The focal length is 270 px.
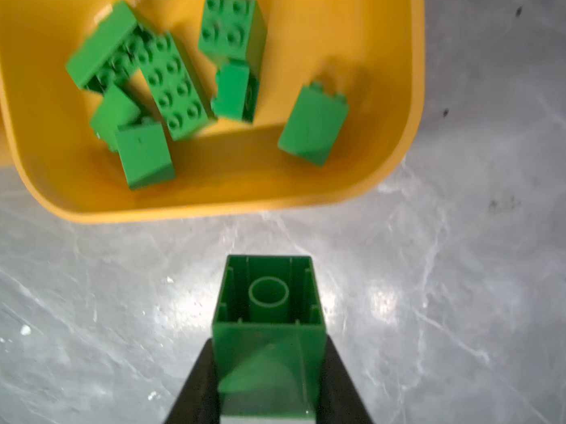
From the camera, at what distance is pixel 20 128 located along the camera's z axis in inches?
6.19

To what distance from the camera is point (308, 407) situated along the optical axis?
8.5 centimetres

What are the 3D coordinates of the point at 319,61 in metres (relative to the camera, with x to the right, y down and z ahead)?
(0.025, -0.099, 0.187)

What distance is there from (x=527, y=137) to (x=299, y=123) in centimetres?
14.9

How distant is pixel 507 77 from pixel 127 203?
0.849 ft

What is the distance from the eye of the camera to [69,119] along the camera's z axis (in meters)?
0.191

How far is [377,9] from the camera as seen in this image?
0.534 ft

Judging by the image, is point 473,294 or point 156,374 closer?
point 473,294

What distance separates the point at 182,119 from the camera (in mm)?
184

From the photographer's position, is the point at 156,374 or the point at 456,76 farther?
the point at 156,374

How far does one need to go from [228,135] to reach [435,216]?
0.160m

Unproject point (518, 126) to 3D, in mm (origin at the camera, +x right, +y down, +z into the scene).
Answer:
(152, -53, 187)

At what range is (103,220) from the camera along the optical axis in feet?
0.519

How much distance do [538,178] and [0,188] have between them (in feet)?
1.452

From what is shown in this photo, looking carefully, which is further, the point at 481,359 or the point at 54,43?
the point at 481,359

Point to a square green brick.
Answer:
[268,298]

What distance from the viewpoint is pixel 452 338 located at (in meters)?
0.220

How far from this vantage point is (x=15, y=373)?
27.6cm
